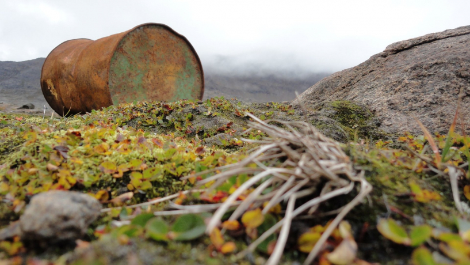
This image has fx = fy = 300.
I need the length of the rusted metal barrel at (121, 70). In feet, please.
about 3.3 ft
